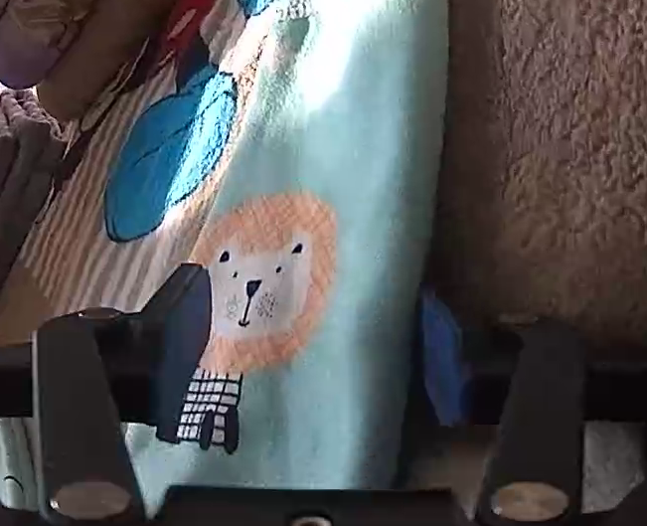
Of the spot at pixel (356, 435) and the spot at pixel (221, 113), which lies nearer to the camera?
spot at pixel (356, 435)
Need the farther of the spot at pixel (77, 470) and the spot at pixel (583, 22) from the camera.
spot at pixel (583, 22)
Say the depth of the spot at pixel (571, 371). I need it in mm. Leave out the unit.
87
